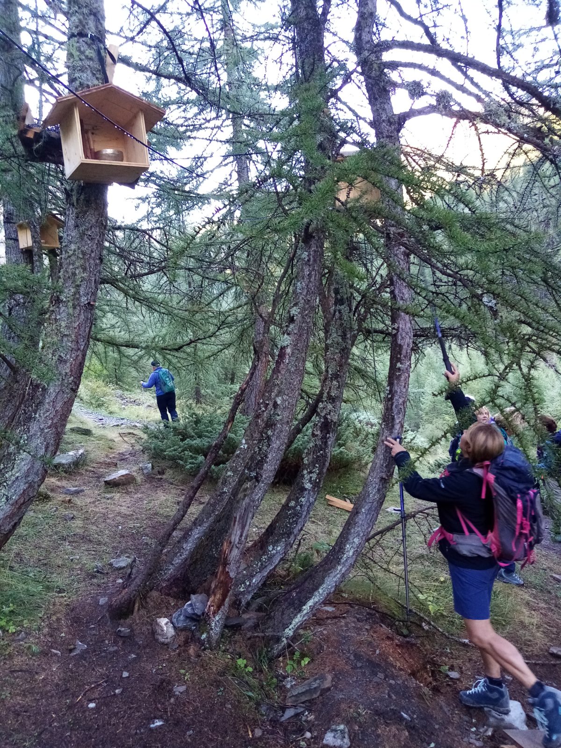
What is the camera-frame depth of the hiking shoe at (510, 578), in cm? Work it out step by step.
Edge pixels: (497, 573), (524, 583)
Actual size parallel to the image plane ≈ 27.1 cm
Size in pixels = √((524 - 497)² + (583 - 573)²) = 29 px
Focal length ≈ 560 px
Depth = focal length × actual size / size in pixels = 560 × 27.1 / 29 = 523.3 cm
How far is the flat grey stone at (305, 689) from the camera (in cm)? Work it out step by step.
Edge pixels: (285, 702), (331, 678)
Actual size parallel to the image plane ≈ 25.8 cm
Size in pixels = √((331 - 285)² + (702 - 678)²) = 52 px
Depth = focal length × actual size / size in pixels = 560 × 25.8 / 52 = 277.8 cm
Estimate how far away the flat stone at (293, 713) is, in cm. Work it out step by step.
Edge pixels: (279, 720), (304, 707)
Actual size parallel to the image plane ≈ 13.1 cm
Size in pixels = √((304 - 279)² + (720 - 707)²) = 28 px
Depth = focal length × actual size / size in pixels = 560 × 13.1 / 28 = 262.0 cm
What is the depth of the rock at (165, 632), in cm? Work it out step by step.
Edge pixels: (164, 617), (164, 644)
Actual size parallel to the image plane ≈ 15.1 cm
Size in pixels = 644 - 617 = 27 px
Depth = focal length × actual size / size in pixels = 560 × 15.1 / 27 = 313.2 cm
